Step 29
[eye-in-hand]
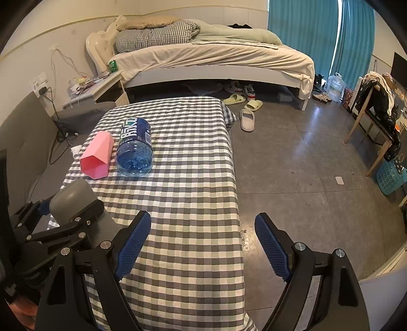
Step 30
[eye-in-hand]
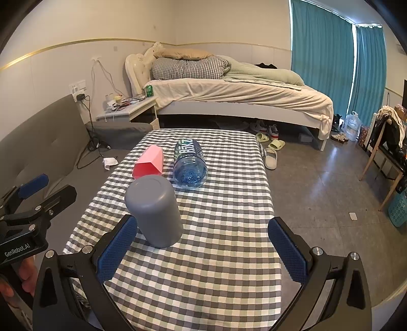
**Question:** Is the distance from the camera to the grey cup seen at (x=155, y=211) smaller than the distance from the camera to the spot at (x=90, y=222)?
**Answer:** Yep.

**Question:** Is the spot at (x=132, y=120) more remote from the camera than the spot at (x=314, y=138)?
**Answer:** Nope.

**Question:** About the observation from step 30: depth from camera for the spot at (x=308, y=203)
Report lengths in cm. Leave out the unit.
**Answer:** 87.8

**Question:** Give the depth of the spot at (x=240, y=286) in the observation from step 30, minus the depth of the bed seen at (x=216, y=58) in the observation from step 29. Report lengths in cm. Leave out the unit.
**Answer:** -89.4

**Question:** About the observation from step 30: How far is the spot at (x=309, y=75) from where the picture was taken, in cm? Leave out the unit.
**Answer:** 203.0

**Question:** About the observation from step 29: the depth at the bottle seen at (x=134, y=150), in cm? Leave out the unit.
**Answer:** 24.1

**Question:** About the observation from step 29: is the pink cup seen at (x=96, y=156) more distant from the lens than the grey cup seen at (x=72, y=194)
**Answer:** Yep.

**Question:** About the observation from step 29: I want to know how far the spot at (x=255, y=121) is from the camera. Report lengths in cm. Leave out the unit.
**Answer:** 121.8

